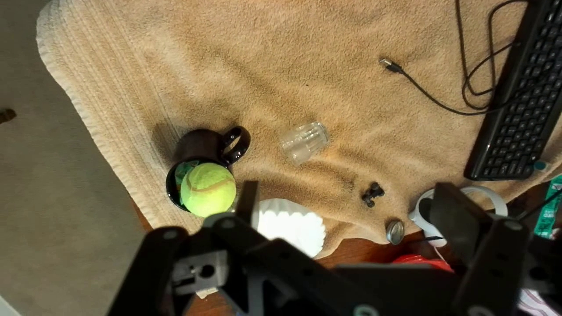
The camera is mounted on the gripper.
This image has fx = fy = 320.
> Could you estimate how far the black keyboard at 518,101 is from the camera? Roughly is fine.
0.50 m
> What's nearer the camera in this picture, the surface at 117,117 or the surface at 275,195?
The surface at 117,117
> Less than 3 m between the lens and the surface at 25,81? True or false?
True
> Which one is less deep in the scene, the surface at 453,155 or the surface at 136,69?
The surface at 136,69
